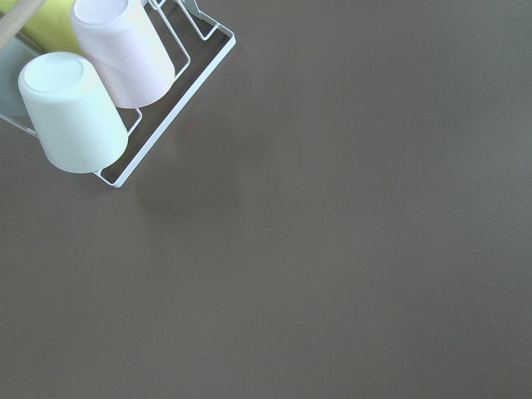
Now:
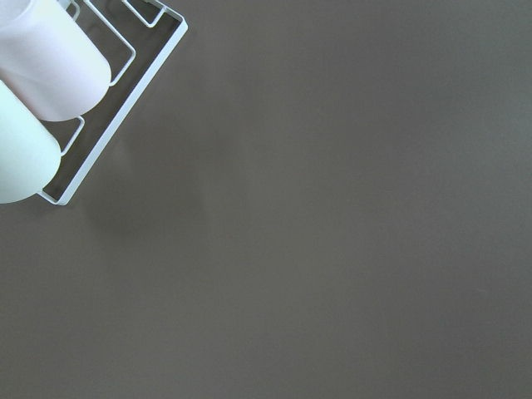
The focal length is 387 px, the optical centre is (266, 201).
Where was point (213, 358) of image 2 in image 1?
[201, 361]
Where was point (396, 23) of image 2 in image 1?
[371, 49]
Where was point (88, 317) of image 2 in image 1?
[83, 323]
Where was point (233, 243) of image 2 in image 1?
[221, 251]
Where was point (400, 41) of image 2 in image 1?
[374, 65]
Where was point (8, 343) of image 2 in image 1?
[6, 349]
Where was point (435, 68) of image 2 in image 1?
[407, 89]
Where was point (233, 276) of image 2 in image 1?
[221, 282]
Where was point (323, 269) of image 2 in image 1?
[305, 275]
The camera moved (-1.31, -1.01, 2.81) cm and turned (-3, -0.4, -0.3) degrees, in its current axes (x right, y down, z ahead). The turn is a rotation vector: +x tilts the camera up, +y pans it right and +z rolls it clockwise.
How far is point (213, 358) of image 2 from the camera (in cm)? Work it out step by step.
In image 1: (201, 361)
Lens distortion: small
With the camera's turn undone = (201, 361) rotated by (3, 0.4, 0.3) degrees = (204, 337)
Disparity in y = 337 − 358 = -21 px
Pixels from centre = 337 − 201 = 136 px
Depth = (focal length × move down − pixels from centre × move ahead) / disparity = (387 × (-1.01) − 136 × 2.81) / (-21) = (-390.87 − 382.16) / (-21) = -773.03 / (-21) = 36.8 cm
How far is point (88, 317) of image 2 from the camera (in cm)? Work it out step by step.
In image 1: (83, 323)
Lens distortion: small
With the camera's turn undone = (83, 323) rotated by (3, 0.4, 0.3) degrees = (88, 300)
Disparity in y = 300 − 317 = -17 px
Pixels from centre = 300 − 201 = 99 px
Depth = (focal length × move down − pixels from centre × move ahead) / disparity = (387 × (-1.01) − 99 × 2.81) / (-17) = (-390.87 − 278.19) / (-17) = -669.06 / (-17) = 39.4 cm
